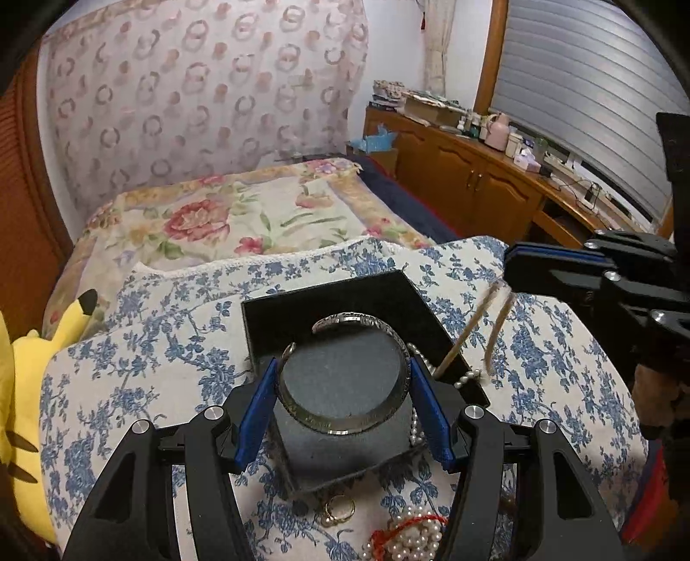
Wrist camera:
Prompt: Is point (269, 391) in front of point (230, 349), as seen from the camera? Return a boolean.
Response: true

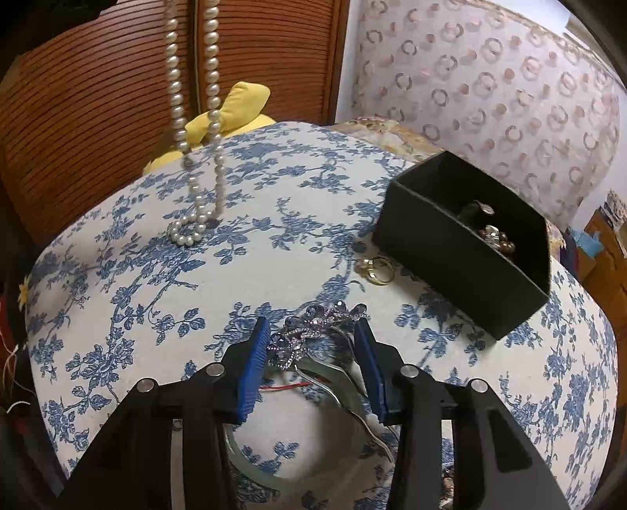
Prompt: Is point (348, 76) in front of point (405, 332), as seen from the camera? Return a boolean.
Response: false

